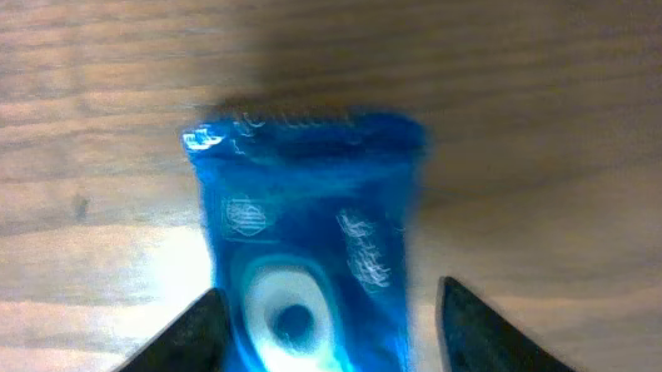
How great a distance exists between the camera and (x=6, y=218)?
0.387ft

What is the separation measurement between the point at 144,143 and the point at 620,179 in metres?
0.140

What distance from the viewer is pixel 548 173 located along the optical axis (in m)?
0.121

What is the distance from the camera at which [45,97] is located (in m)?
0.112

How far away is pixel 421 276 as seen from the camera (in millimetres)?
125

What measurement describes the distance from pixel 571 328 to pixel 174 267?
0.406 feet

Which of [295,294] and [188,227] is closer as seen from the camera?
[295,294]

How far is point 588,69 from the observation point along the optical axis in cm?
11.6

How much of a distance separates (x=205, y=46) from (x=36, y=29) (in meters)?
0.048

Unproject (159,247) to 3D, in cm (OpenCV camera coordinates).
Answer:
(-5.1, 1.8, 12.1)

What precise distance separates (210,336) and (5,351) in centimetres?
8.7

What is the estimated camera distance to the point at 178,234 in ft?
0.395

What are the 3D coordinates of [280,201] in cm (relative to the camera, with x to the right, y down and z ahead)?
(-1.2, 0.3, 9.5)

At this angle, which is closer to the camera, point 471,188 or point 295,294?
point 295,294

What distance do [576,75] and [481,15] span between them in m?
0.033

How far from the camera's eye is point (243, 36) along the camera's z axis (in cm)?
11.1

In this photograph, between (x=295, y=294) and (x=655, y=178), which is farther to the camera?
(x=655, y=178)

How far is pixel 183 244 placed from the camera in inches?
4.76

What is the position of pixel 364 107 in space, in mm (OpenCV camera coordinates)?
(10, -23, 115)

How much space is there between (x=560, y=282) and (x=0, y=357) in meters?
0.175

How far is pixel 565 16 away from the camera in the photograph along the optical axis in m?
0.113
